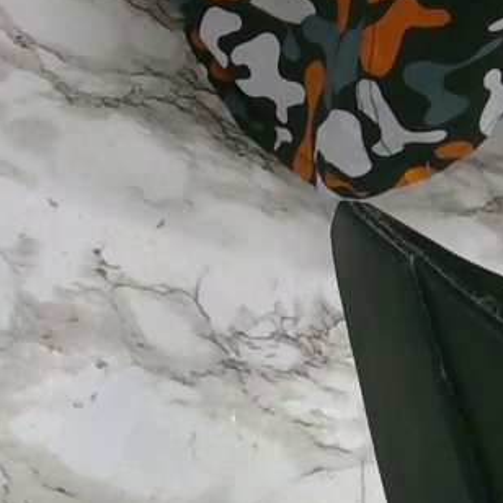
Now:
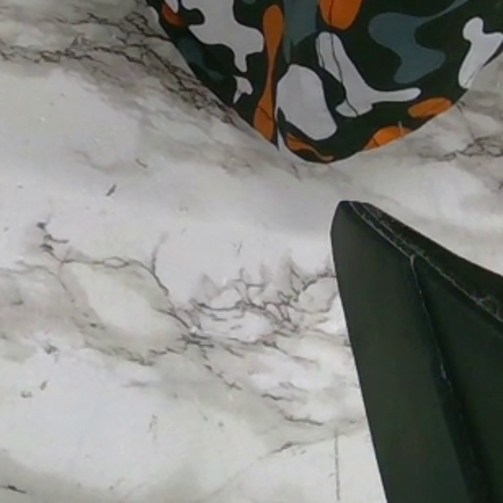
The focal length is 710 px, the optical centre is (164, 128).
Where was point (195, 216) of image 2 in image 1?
[235, 252]
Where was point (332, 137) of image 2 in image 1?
[367, 175]
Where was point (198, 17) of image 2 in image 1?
[245, 71]
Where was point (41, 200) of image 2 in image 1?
[98, 228]
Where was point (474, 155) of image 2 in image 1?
[493, 212]
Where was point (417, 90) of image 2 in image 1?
[443, 133]
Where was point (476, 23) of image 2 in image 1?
[495, 74]
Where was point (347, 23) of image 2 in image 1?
[384, 71]
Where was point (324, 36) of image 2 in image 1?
[363, 83]
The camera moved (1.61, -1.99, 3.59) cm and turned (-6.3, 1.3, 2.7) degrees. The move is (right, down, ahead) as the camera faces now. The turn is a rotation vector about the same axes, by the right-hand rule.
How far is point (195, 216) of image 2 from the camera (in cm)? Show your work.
In image 1: (235, 252)
Lens distortion: small
With the camera's turn undone = (235, 252) rotated by (6.3, -1.3, -2.7) degrees = (222, 170)
Shift in y = 170 - 216 = -46 px
Pixels from centre = 170 - 128 = 42 px
Depth = (focal length * move down - pixels from centre * move ahead) / shift = (710 * (-1.99) - 42 * 3.59) / (-46) = (-1412.9 - 150.78) / (-46) = -1563.68 / (-46) = 34.0 cm
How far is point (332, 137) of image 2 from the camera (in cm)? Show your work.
In image 1: (367, 175)
Lens distortion: small
With the camera's turn undone = (367, 175) rotated by (6.3, -1.3, -2.7) degrees = (350, 88)
Shift in y = 88 - 137 = -49 px
Pixels from centre = 88 - 128 = -40 px
Depth = (focal length * move down - pixels from centre * move ahead) / shift = (710 * (-1.99) - (-40) * 3.59) / (-49) = (-1412.9 - (-143.6)) / (-49) = -1269.3 / (-49) = 25.9 cm
